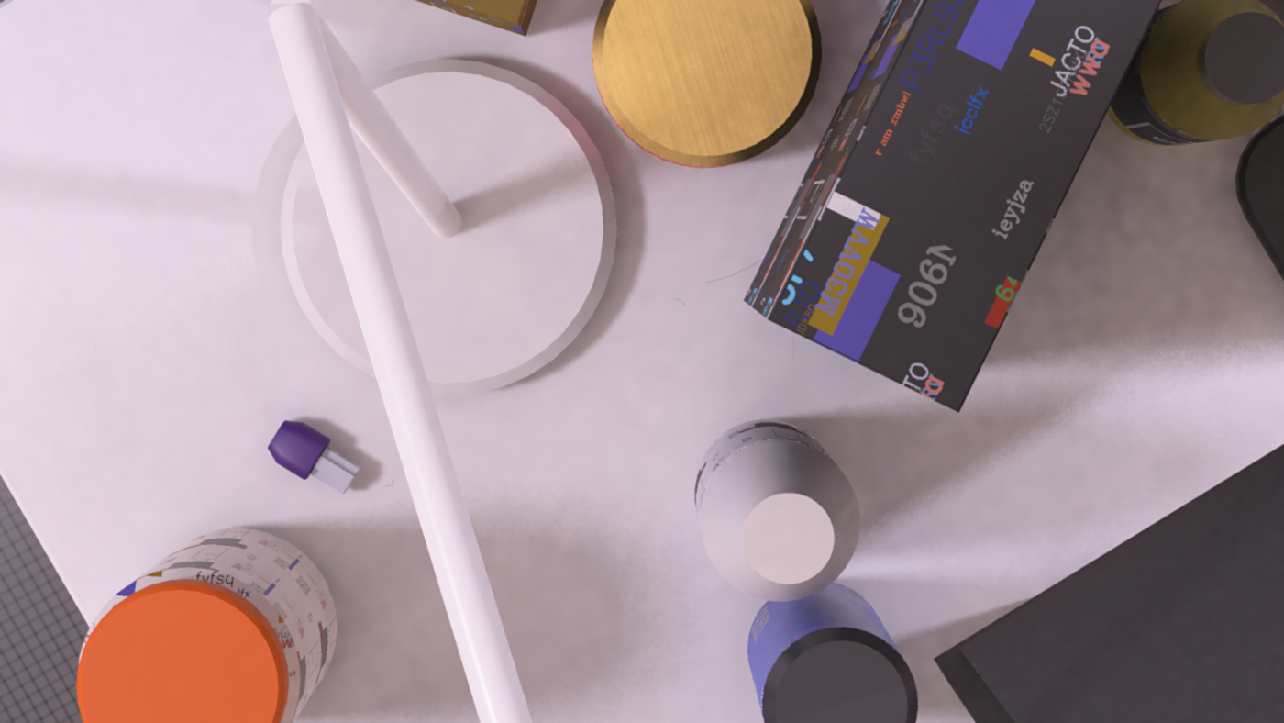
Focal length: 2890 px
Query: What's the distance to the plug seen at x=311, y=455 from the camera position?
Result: 1091 mm.
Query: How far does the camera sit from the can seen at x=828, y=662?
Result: 975 mm.
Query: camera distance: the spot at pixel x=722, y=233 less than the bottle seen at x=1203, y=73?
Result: No.
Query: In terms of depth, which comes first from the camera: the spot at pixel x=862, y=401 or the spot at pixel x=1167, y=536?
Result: The spot at pixel x=1167, y=536.
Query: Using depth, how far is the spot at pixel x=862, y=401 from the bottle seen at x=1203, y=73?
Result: 213 mm.
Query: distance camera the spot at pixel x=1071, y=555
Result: 1108 mm.
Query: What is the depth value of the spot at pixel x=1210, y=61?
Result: 947 mm.
